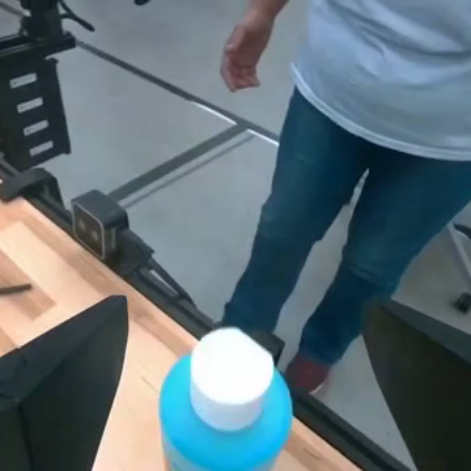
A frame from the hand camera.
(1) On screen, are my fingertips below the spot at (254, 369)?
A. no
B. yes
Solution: A
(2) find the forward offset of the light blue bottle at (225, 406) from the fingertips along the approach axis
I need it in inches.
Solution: 0.3 inches.
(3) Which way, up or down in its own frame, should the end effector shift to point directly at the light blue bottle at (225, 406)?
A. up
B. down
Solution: B
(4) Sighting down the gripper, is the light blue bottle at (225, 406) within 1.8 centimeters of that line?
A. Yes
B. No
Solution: B
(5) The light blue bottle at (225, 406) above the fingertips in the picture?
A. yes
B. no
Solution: B
